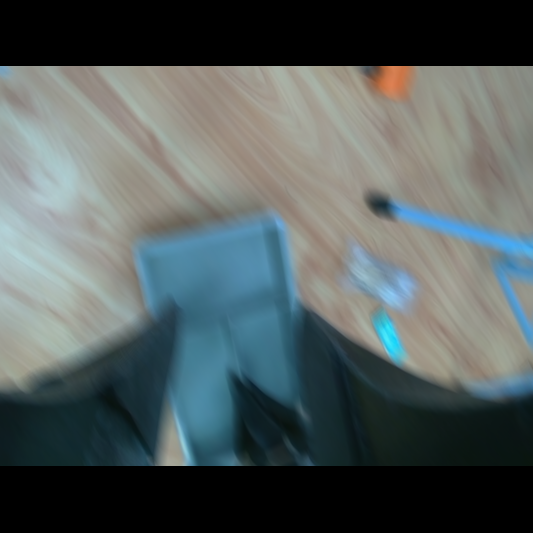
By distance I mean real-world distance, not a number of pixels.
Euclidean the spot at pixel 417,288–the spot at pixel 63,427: 50.9 cm
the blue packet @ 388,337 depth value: 49.3 cm
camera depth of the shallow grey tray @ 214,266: 35.7 cm
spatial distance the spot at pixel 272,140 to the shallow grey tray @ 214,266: 13.9 cm
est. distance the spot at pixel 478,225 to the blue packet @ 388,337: 20.7 cm
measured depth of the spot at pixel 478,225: 52.7 cm
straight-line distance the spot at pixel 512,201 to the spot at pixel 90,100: 56.6 cm
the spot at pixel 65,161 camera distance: 28.7 cm
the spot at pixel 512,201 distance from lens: 54.7 cm
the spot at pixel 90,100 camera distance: 28.5 cm
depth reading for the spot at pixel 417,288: 50.2 cm
